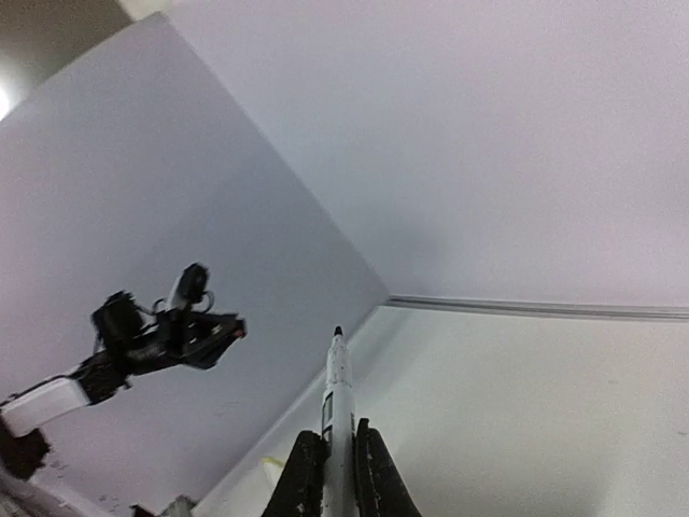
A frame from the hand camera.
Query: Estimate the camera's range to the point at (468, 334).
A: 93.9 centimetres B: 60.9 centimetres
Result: B
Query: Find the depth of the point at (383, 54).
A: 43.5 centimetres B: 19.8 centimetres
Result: A
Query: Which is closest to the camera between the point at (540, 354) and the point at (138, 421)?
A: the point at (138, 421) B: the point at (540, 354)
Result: B
